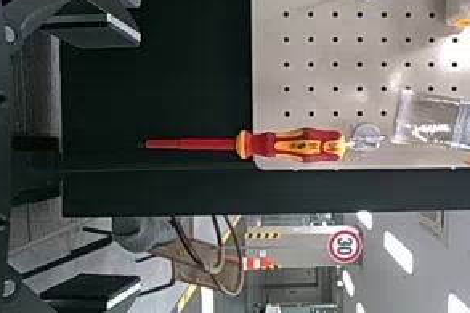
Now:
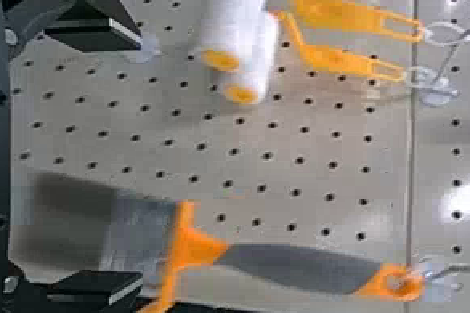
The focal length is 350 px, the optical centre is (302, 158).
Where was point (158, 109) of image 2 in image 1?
[394, 38]
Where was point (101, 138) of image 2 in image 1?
[360, 67]
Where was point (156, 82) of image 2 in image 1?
[387, 16]
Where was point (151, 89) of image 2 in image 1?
[384, 21]
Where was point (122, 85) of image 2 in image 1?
[363, 22]
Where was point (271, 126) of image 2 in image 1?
out of view
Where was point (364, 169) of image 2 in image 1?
out of view
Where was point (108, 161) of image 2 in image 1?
[369, 84]
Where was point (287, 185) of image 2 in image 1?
out of view
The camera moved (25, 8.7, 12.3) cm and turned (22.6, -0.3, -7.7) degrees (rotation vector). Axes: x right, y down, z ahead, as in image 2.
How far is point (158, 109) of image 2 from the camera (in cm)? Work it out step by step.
Same point in image 1: (394, 38)
Lens distortion: small
Without the rotation = (394, 38) rotated by (-22.6, 0.3, 7.7) degrees = (397, 193)
Parallax in x = 397 - 158 = 239 px
Pixels from centre = 397 - 302 = 95 px
Depth = (focal length * move right - pixels from centre * move ahead) / parallax = (350 * 25 - 95 * 12.3) / 239 = (8750 - 1168.5) / 239 = 7581.5 / 239 = 31.7 cm
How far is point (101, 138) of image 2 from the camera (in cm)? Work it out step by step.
Same point in image 1: (360, 67)
Lens distortion: small
Without the rotation = (360, 67) rotated by (-22.6, 0.3, 7.7) degrees = (363, 215)
Parallax in x = 363 - 101 = 262 px
Pixels from centre = 363 - 302 = 61 px
Depth = (focal length * move right - pixels from centre * move ahead) / parallax = (350 * 25 - 61 * 12.3) / 262 = (8750 - 750.3) / 262 = 7999.7 / 262 = 30.5 cm
